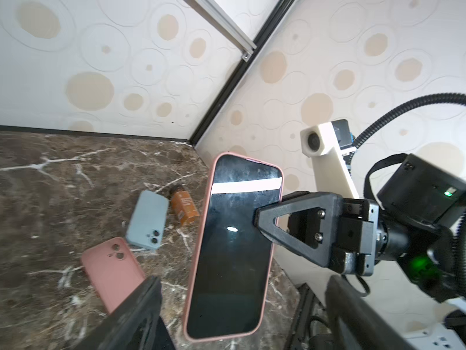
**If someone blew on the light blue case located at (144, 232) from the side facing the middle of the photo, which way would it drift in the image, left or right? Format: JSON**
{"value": "left"}

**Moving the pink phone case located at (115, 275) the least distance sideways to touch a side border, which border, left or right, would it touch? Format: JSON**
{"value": "left"}

